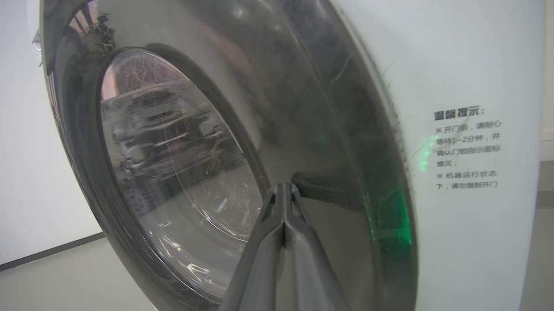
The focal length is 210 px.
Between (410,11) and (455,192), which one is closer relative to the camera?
(410,11)

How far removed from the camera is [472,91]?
4.27 inches

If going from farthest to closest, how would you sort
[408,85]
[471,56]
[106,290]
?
[106,290] > [408,85] > [471,56]

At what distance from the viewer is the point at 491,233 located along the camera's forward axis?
132mm

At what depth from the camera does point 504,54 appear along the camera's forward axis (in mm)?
97

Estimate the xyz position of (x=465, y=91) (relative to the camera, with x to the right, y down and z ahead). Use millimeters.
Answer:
(102, -44, 110)

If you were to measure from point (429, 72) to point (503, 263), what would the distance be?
13.7 cm

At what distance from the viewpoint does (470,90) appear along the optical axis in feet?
0.357

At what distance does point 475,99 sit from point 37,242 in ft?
6.744

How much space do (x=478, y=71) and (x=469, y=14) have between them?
0.093 ft

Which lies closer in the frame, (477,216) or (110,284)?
(477,216)

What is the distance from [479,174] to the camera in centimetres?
12.2

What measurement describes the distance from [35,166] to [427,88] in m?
1.822

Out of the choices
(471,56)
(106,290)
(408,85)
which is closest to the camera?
(471,56)

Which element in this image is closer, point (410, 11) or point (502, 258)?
point (410, 11)

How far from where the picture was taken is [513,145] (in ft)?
0.357

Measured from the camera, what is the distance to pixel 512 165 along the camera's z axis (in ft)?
0.369

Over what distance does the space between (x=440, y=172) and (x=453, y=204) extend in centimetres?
2.4

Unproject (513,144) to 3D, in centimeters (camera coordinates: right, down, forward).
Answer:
(12.9, -1.6, 10.9)

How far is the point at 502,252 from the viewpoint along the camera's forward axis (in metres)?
0.132

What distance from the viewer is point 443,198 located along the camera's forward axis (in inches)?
5.46

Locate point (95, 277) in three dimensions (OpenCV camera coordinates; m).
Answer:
(-0.877, 0.509, 1.007)

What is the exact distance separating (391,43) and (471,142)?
0.073 meters
